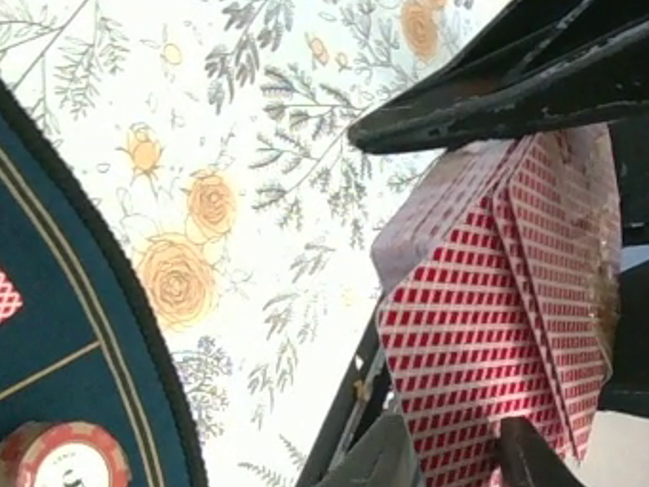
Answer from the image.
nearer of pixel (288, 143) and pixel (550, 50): pixel (550, 50)
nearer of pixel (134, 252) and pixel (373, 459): pixel (373, 459)
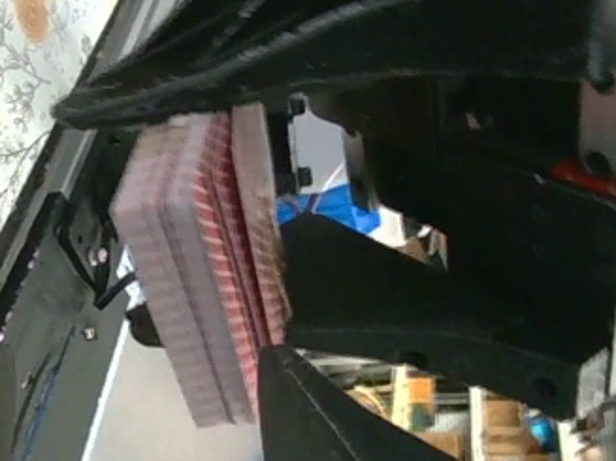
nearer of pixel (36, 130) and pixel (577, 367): pixel (577, 367)
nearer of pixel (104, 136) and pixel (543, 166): pixel (543, 166)
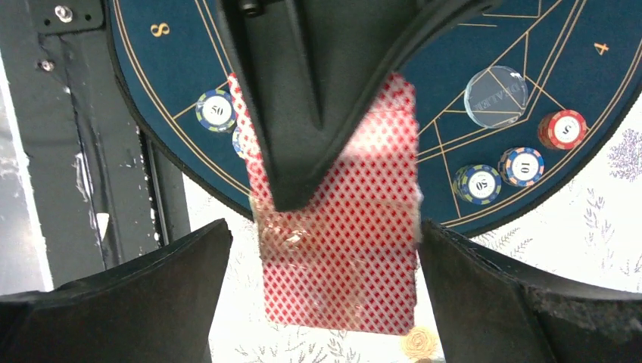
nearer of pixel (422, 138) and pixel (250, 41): pixel (250, 41)
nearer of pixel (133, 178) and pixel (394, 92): pixel (394, 92)
